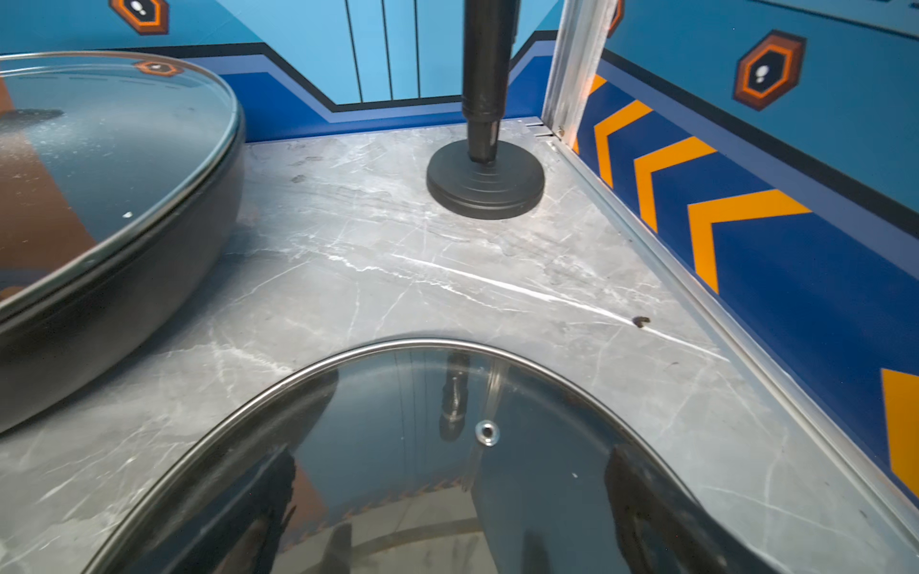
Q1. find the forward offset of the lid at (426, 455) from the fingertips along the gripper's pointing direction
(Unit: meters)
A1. 0.041

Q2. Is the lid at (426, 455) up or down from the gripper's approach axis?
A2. down

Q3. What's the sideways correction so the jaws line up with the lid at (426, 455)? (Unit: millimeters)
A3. left: 12

